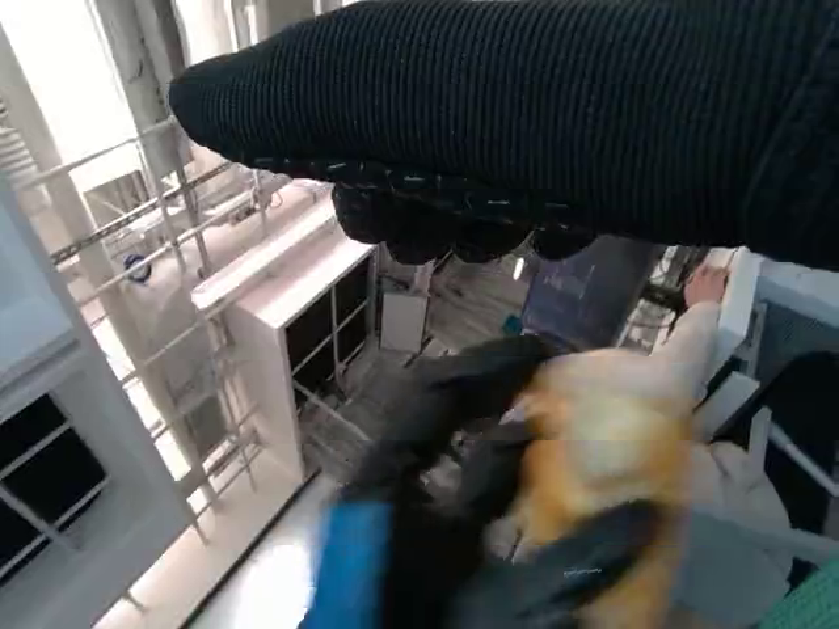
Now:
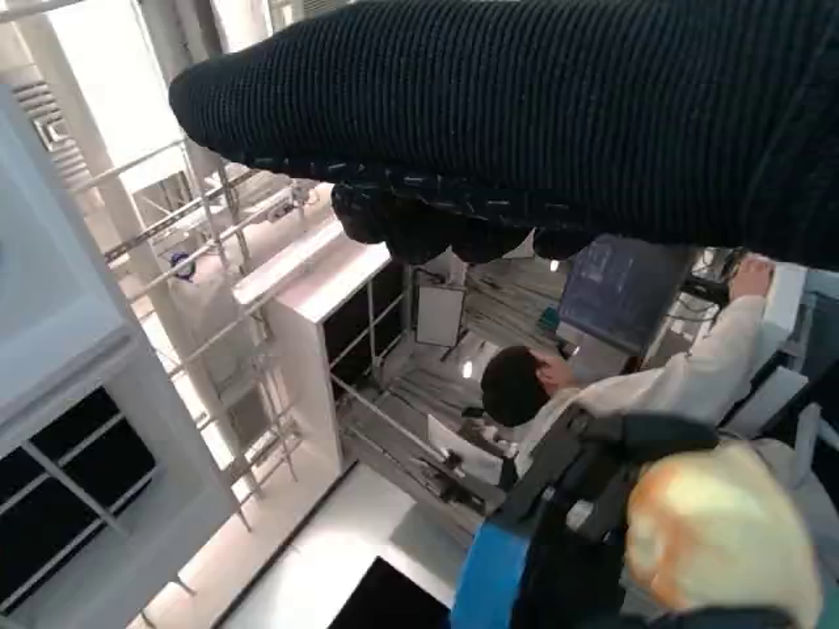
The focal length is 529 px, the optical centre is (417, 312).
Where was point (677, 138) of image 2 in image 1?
on the gripper
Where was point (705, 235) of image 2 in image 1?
on the gripper
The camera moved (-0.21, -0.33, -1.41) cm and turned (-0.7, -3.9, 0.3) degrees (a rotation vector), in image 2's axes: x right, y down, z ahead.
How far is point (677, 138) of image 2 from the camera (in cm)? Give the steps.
Match in image 1: it moves with the camera, so can't triangulate
Estimated depth ≈ 6.3 cm
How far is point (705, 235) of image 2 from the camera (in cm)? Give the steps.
Match in image 1: it moves with the camera, so can't triangulate
Estimated depth ≈ 6.7 cm
